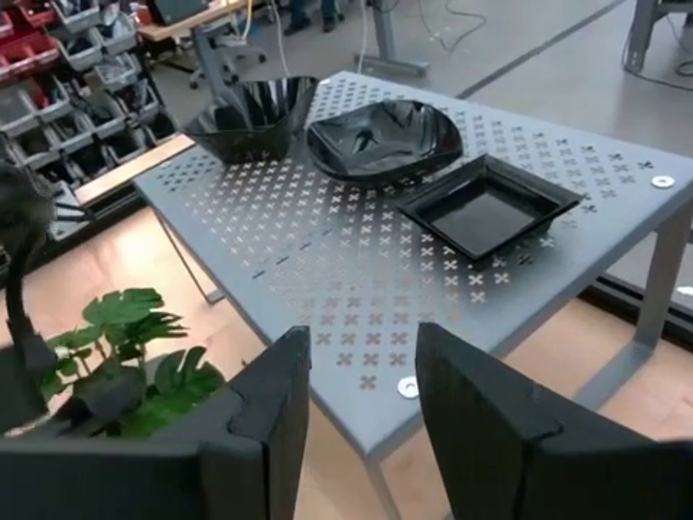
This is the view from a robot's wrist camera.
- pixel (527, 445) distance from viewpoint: 6.1 centimetres
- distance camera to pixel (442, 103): 36.5 centimetres
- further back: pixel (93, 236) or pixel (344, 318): Pixel (93, 236)
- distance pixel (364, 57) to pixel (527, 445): 345.8 centimetres
